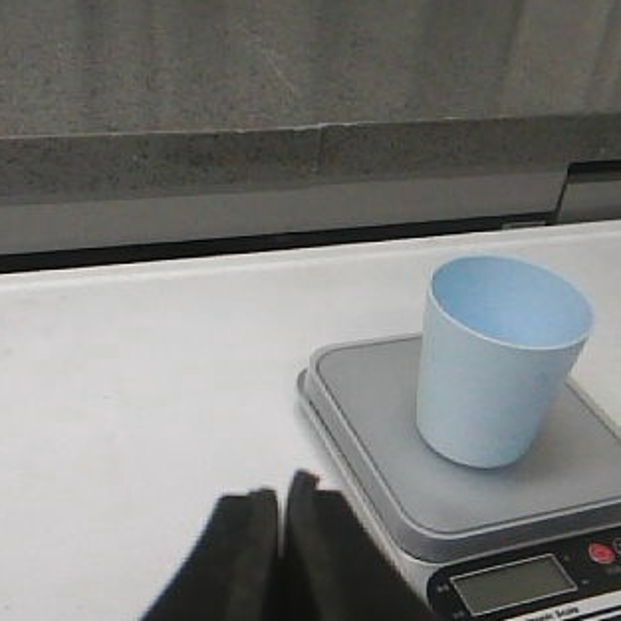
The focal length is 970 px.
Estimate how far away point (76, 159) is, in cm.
59.4
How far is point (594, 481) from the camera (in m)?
0.47
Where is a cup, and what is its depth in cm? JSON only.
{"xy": [483, 375], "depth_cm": 42.6}
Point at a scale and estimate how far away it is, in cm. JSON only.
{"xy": [548, 558], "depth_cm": 44.8}
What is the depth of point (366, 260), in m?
0.69
